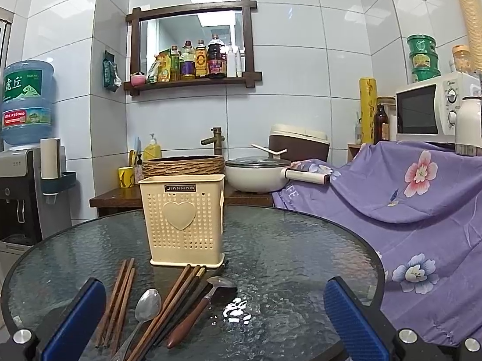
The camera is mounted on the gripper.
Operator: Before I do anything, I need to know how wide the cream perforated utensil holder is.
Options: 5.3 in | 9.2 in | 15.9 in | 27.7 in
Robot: 5.3 in
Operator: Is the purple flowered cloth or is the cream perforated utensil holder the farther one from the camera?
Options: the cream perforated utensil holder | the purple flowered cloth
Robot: the purple flowered cloth
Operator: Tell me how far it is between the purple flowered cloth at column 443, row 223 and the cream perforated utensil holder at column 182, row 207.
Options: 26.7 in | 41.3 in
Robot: 26.7 in
